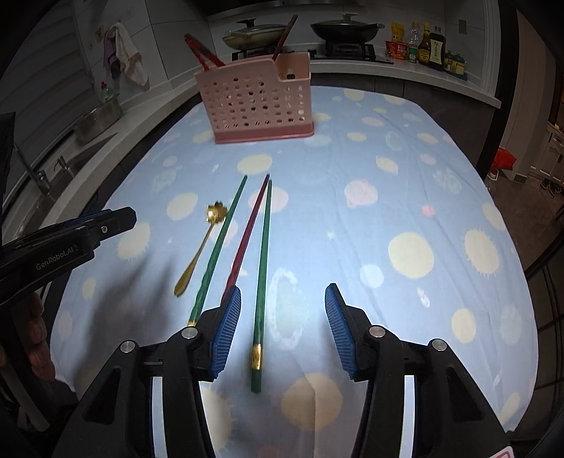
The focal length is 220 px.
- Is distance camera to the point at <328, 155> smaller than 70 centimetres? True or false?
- True.
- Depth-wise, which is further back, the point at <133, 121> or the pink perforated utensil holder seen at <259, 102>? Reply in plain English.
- It's the point at <133, 121>.
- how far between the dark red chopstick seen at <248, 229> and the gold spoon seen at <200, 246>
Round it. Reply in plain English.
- I'd say 6 centimetres.
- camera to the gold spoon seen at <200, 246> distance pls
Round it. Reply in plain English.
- It's roughly 23 centimetres from the lens.
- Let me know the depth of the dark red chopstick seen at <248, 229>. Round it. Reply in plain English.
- The dark red chopstick seen at <248, 229> sits about 23 centimetres away.
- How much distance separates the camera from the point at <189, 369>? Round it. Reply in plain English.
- Roughly 6 centimetres from the viewpoint.
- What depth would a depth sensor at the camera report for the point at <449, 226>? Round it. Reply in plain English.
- Roughly 20 centimetres from the viewpoint.
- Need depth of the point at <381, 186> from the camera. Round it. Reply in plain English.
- 25 centimetres.
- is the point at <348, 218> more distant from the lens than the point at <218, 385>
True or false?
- True.
